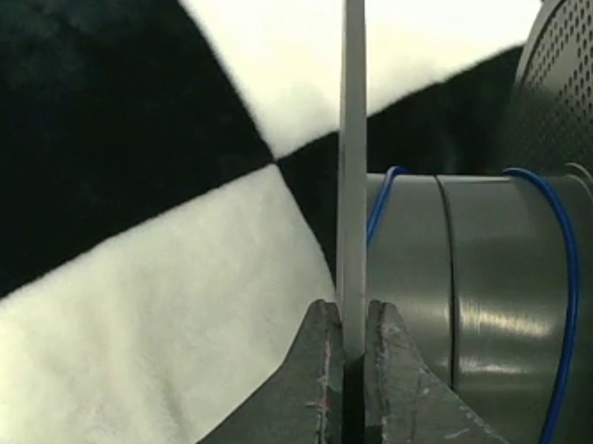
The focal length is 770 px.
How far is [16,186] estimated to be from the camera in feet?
0.994

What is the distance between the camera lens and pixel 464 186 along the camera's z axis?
0.630 ft

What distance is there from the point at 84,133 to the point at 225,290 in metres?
0.084

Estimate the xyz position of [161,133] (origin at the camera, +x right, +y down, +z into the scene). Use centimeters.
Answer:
(-5.3, -3.5, 31.0)

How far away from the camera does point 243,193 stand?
1.010 ft

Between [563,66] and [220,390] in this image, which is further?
[220,390]

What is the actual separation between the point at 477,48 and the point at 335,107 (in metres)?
0.071

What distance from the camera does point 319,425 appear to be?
0.088m

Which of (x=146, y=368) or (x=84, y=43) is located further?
(x=84, y=43)

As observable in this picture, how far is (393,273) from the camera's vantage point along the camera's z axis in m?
0.174

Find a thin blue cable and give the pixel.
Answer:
(572,298)

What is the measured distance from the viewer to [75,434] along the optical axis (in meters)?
0.294

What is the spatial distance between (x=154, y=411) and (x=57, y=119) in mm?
122

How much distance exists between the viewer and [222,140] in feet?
1.018

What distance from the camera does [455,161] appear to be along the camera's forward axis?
330mm

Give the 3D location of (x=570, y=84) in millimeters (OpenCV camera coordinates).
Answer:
(72, -36, 196)

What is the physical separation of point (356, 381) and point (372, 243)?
7.5cm

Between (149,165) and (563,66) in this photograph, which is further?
(149,165)
